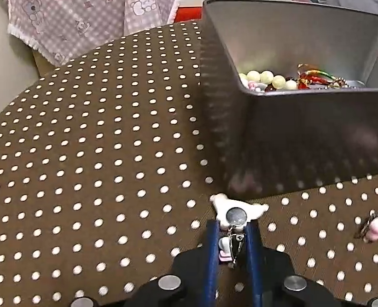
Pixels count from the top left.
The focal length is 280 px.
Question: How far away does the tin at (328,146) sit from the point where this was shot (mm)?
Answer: 116 mm

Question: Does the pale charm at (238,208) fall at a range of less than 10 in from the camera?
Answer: yep

